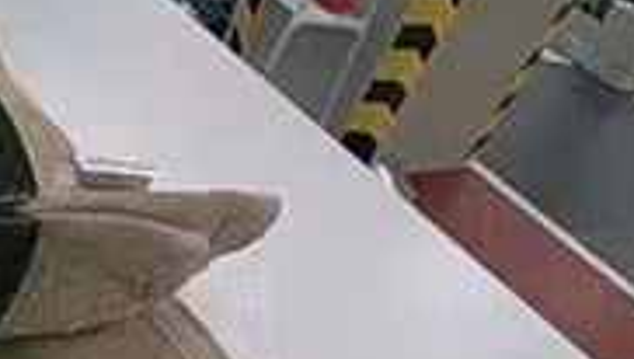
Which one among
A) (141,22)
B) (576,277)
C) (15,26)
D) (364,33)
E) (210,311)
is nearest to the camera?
(210,311)

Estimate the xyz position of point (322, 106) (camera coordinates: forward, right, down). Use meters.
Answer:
(2.464, 0.014, -0.235)

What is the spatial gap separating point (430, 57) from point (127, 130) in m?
1.966

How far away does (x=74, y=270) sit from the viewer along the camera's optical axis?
227 mm

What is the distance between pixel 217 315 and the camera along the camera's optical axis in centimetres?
30.6

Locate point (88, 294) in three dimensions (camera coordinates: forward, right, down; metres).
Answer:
(0.237, -0.073, 0.037)

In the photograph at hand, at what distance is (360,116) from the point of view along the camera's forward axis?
7.853 ft

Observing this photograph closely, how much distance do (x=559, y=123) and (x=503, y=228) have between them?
76.23 inches

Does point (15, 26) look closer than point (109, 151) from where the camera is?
No

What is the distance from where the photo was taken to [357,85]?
2.396 metres

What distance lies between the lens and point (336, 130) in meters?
2.452

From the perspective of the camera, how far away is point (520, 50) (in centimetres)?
271.2

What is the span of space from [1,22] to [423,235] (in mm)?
278

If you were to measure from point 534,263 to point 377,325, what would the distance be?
7.853 feet

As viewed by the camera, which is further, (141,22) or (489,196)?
(489,196)

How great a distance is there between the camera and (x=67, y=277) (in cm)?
22.7

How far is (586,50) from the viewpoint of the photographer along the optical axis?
6.268 meters

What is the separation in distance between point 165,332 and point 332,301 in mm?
99

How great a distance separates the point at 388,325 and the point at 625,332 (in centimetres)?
236.0

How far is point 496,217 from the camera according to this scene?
2817 mm

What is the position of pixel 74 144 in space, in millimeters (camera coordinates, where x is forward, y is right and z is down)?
(365, -118, -17)

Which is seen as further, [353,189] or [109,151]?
[353,189]

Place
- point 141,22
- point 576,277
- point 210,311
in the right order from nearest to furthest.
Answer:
point 210,311, point 141,22, point 576,277
